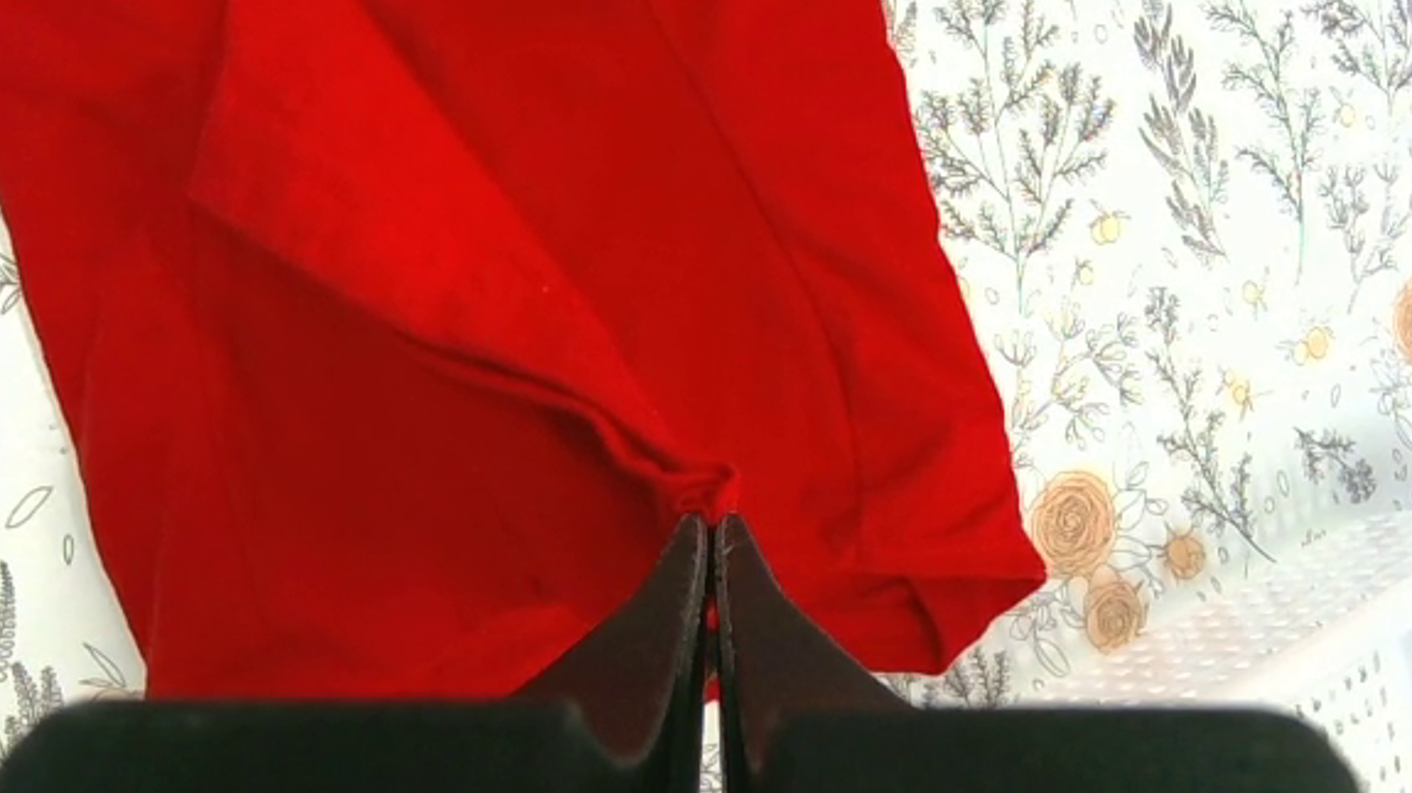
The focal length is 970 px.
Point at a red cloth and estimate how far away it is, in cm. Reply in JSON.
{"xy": [460, 180], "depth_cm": 23.9}
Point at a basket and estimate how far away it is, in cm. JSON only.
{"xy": [1371, 637], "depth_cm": 25.3}
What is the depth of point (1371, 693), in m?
0.41
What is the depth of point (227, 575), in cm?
23.5
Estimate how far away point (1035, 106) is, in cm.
33.4
